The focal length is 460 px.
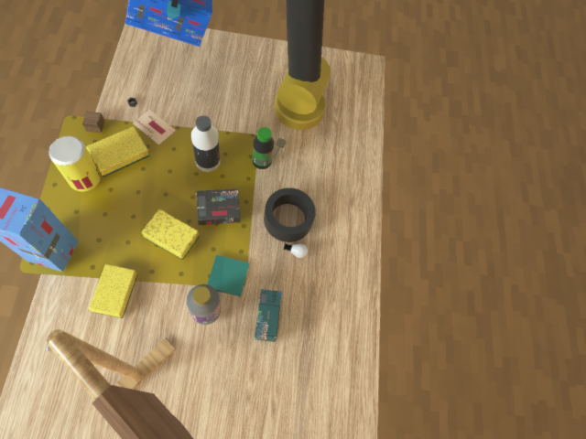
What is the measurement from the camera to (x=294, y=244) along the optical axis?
3.193 feet

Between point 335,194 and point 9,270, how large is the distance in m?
1.407

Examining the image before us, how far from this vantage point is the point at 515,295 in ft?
6.411

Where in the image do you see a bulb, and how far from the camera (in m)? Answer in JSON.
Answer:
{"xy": [297, 250], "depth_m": 0.962}

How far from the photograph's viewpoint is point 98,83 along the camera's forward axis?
7.056 ft

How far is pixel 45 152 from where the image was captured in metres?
1.981

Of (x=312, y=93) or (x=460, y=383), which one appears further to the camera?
(x=460, y=383)

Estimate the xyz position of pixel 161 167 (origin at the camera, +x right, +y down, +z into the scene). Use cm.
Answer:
(-29.6, -11.7, 103.5)

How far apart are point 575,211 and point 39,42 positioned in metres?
2.671

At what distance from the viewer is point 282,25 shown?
7.948 feet

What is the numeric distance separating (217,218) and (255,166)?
16.5cm

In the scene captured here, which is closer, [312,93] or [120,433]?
[120,433]

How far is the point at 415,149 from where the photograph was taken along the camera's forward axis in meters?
2.199

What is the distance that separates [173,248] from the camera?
932 mm

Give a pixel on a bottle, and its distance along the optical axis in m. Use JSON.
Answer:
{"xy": [205, 144], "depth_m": 0.944}

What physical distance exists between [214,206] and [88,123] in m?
0.344

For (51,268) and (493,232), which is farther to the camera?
(493,232)

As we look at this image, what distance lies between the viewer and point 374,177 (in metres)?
1.085

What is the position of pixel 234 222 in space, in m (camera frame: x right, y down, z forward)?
(-0.126, 0.007, 0.999)
